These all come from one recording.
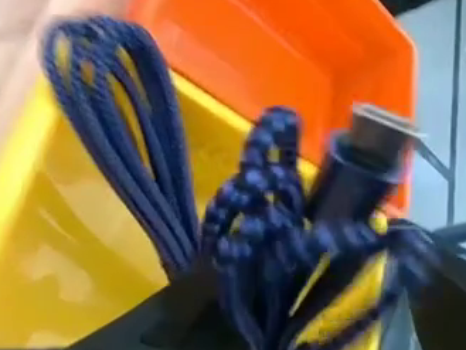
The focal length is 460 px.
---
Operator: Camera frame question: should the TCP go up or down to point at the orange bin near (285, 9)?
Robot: up
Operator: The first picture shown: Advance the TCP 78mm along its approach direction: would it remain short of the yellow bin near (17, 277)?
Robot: no
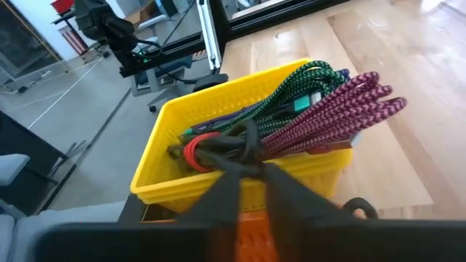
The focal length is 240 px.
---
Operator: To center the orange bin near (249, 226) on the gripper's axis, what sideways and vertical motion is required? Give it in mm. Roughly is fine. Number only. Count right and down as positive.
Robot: -1, +32
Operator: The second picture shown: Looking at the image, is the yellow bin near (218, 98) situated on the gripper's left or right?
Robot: left
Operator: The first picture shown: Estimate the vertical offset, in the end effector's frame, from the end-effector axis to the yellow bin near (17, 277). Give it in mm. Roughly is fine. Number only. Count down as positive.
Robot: +31
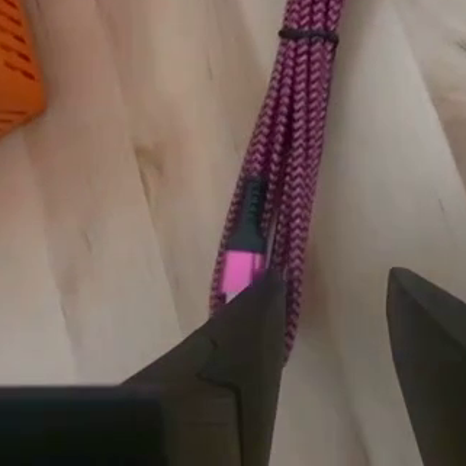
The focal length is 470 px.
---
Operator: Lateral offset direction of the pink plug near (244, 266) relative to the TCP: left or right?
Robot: left
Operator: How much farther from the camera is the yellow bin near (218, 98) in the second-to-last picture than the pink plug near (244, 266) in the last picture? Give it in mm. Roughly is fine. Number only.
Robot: 117
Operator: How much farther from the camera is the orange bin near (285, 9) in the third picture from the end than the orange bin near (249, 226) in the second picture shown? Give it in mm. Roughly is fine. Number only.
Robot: 129
